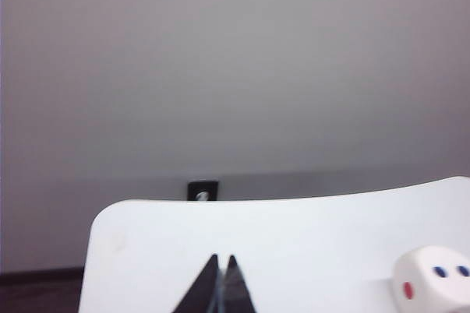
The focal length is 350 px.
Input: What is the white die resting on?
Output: a white table
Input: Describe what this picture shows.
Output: A white tabletop with rounded corners stands in front of a plain grey wall, with a white die at the right edge and dark gripper tips at the bottom.
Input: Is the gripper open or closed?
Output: The gripper looks closed or nearly closed, with its tips close together.
Input: Is the gap between the fingertips and the dice at (438, 285) smaller than 720 mm?
Output: Yes.
